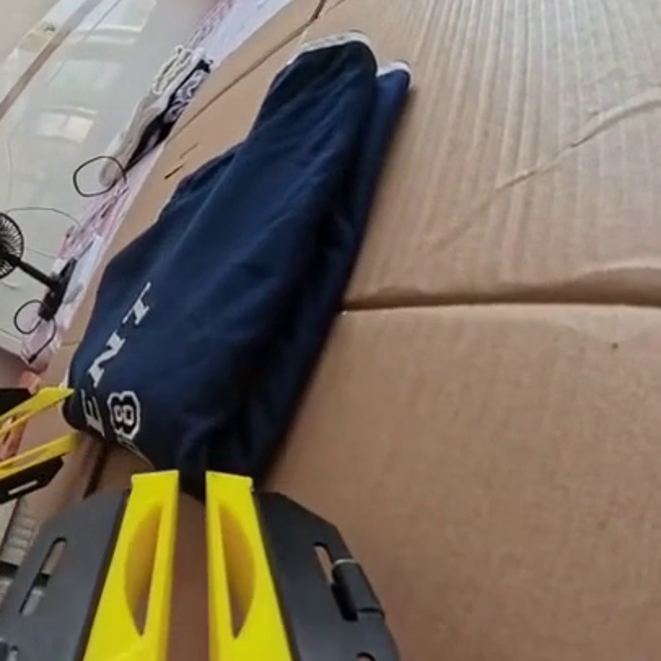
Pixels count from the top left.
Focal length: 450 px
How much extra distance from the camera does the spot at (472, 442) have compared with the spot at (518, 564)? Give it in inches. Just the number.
1.1
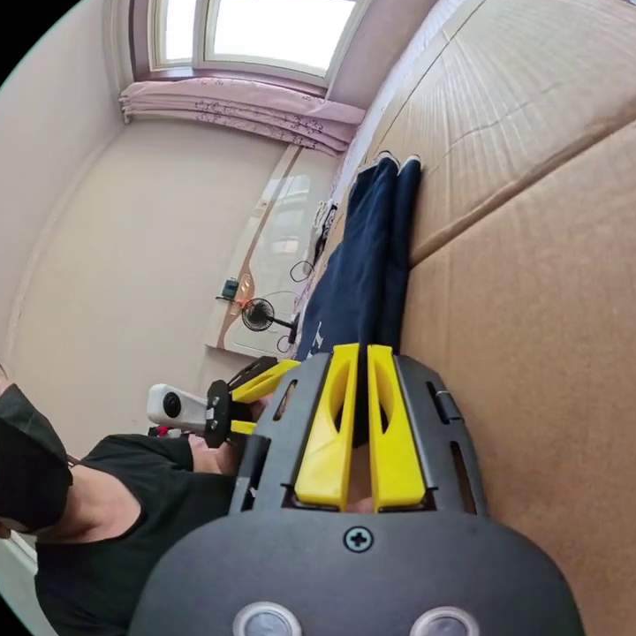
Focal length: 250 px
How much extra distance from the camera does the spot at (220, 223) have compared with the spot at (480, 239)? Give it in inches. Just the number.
64.7
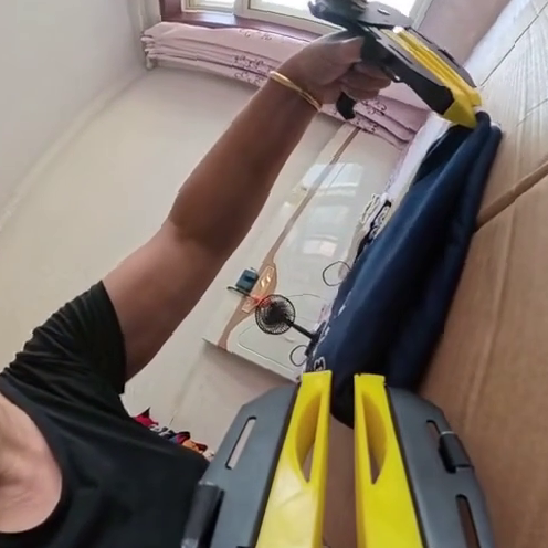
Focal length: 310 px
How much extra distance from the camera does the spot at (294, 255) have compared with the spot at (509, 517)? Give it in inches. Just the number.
67.4
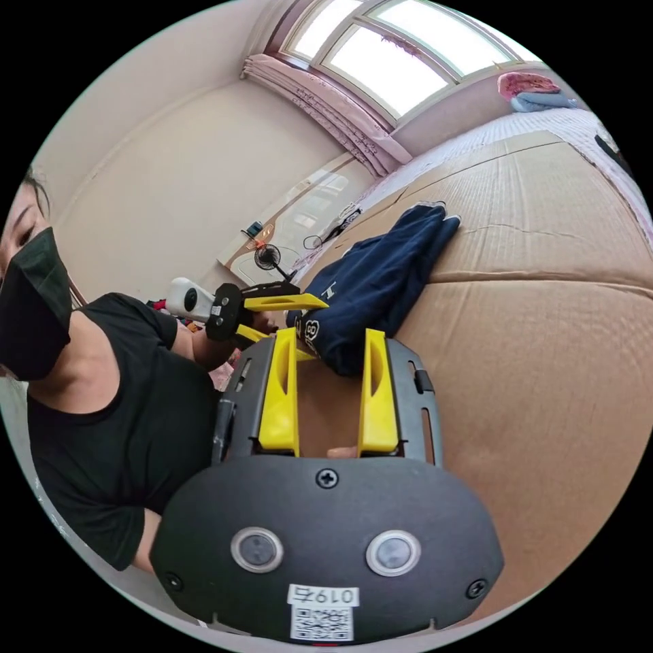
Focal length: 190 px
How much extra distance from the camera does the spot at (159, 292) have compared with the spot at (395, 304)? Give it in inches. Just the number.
38.1
